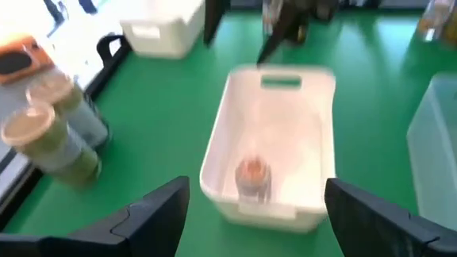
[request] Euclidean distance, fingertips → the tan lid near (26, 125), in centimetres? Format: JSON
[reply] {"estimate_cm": 30.3}
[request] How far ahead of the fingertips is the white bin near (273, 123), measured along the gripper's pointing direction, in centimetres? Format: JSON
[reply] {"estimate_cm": 28.0}
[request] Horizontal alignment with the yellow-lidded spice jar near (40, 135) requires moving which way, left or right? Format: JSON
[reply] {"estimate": "left"}
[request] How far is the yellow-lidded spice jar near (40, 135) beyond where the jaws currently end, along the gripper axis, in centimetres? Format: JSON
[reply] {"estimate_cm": 16.5}
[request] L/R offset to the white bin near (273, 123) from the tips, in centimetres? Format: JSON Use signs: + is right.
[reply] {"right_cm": 4.8}
